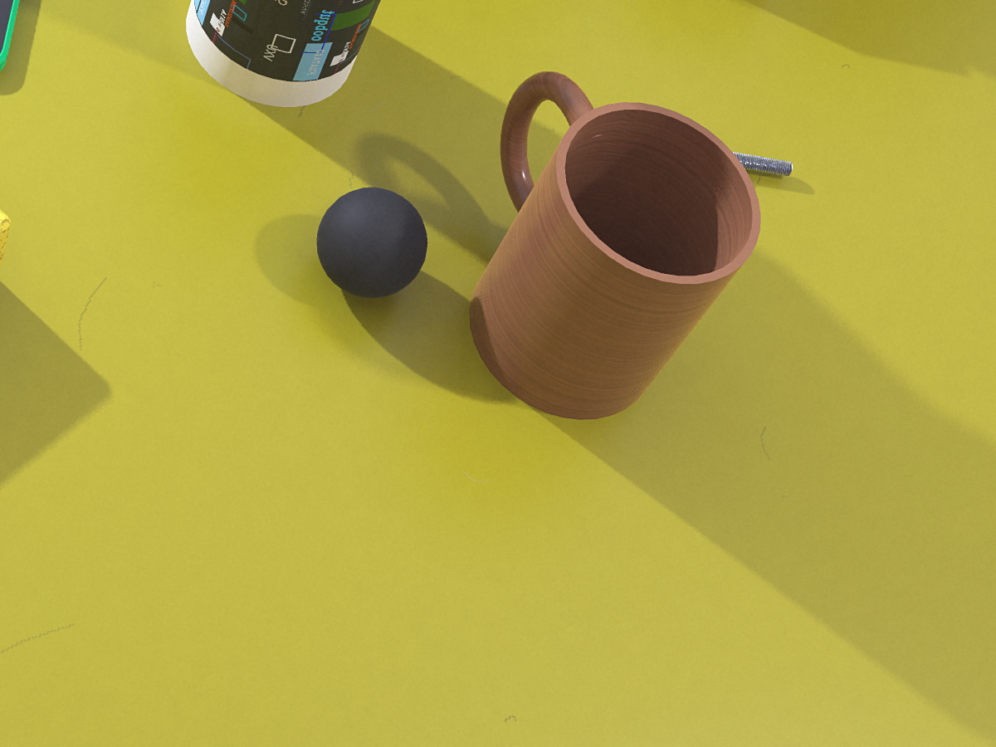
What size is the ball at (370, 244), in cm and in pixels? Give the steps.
Physical span: about 3.7 cm
Edges: (347, 291), (396, 193)
Apparent span = sqrt((396 - 347)^2 + (291 - 193)^2) = 110 px
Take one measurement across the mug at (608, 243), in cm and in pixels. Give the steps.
Physical span: about 11.3 cm
Edges: (552, 414), (654, 106)
Apparent span = sqrt((654 - 552)^2 + (414 - 106)^2) = 324 px
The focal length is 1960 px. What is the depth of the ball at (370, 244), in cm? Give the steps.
Distance = focal length * physical span / apparent span = 1960 * 3.7 / 110 = 65.9 cm
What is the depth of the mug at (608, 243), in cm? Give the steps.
Distance = focal length * physical span / apparent span = 1960 * 11.3 / 324 = 68.4 cm
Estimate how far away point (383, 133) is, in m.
0.729
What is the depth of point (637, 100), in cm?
78.1
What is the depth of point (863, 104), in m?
0.824
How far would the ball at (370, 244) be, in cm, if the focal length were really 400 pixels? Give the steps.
Distance = focal length * physical span / apparent span = 400 * 3.7 / 110 = 13.5 cm
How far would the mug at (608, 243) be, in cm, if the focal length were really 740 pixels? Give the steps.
Distance = focal length * physical span / apparent span = 740 * 11.3 / 324 = 25.8 cm
